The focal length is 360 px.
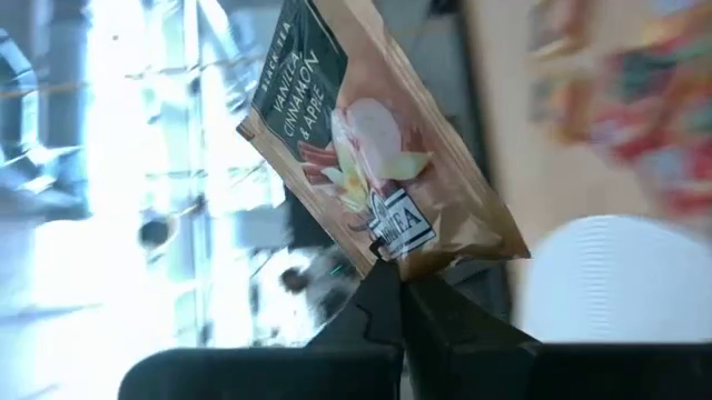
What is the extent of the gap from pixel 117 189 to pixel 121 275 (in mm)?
614

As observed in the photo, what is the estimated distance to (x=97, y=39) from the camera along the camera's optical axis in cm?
249.4

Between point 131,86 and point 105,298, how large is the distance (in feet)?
4.984

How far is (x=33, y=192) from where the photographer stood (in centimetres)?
245.5

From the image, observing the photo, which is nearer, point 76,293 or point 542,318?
point 542,318

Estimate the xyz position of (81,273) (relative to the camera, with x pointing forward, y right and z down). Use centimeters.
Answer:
(248.8, -193.5, 48.8)

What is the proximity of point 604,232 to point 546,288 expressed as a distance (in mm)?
117

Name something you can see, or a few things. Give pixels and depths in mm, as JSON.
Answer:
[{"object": "brown tea sachet", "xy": [373, 167], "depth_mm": 91}]

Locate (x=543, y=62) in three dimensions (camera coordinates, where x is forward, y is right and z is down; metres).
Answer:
(0.357, 0.184, -0.141)

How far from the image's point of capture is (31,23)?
244.4 centimetres

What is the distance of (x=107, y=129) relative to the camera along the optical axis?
8.309 feet

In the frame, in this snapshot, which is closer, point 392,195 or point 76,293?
point 392,195

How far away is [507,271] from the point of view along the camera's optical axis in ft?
1.600

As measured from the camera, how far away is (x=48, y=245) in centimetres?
245.4

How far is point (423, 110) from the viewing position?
0.083m

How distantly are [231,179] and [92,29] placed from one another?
1398 millimetres

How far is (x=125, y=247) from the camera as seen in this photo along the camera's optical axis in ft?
8.427

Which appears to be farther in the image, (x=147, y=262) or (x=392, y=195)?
(x=147, y=262)
